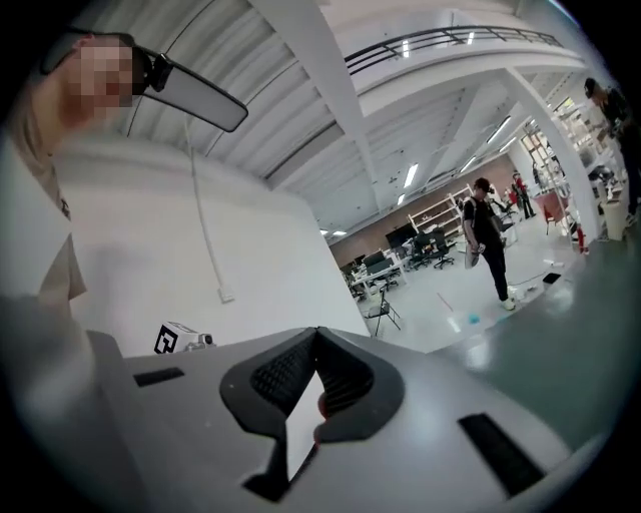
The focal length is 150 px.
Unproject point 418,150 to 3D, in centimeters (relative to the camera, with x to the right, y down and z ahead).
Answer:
(208.1, -222.3, 258.2)

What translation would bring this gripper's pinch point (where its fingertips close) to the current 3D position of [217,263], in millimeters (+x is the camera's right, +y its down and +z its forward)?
(-663, 10, 752)

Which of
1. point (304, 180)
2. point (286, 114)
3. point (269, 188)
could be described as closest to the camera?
point (286, 114)

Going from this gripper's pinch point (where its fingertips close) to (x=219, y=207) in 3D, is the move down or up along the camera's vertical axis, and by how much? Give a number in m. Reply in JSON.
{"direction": "up", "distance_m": 0.411}

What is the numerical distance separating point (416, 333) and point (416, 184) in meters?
4.861

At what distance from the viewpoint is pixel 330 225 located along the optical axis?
4.841m

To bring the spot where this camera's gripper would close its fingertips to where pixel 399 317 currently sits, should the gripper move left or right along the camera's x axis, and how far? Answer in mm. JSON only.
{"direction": "right", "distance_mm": 1571}

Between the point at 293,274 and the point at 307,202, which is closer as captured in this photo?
the point at 293,274

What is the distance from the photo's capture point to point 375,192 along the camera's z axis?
3915mm

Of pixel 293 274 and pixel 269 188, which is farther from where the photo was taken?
pixel 269 188

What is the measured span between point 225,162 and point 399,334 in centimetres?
339.3

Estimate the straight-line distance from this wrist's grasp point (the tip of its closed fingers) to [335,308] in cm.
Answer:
191.5

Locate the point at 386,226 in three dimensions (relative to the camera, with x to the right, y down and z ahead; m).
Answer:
(2.320, -0.954, 5.204)

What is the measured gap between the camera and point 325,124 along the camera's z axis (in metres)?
1.368

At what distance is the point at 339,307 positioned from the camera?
201.3cm

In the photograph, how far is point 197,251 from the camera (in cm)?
76.4

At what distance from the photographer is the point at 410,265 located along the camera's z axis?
556.1cm

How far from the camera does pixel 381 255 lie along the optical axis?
164.85 inches

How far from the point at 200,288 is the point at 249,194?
3.568 ft

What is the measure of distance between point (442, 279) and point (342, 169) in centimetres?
353.3

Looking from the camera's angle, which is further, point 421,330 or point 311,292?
point 421,330

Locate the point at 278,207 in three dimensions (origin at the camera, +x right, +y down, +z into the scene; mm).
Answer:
(-544, -571, 1822)

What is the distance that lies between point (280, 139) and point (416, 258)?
5610 millimetres

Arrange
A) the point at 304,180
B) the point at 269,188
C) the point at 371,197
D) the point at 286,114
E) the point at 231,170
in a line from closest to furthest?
the point at 286,114 → the point at 231,170 → the point at 269,188 → the point at 304,180 → the point at 371,197

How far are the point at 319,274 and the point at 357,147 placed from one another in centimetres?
193.1

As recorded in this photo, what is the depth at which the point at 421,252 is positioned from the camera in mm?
4974

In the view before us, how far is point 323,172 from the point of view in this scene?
7.460ft
